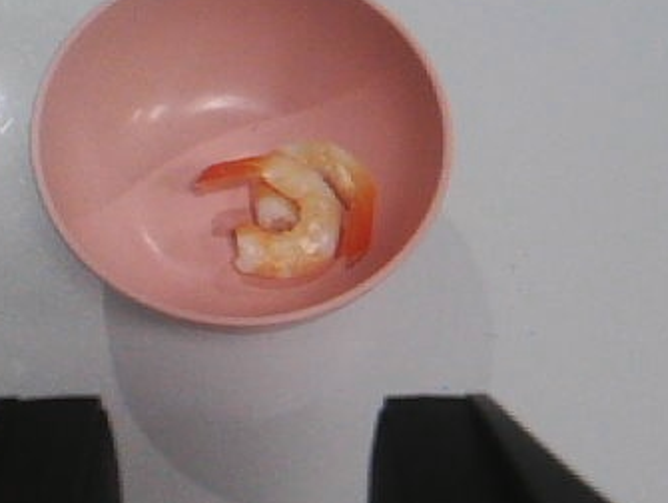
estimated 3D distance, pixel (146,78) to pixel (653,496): 22.3 cm
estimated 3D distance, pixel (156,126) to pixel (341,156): 7.0 cm
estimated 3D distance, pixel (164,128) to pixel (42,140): 6.5 cm
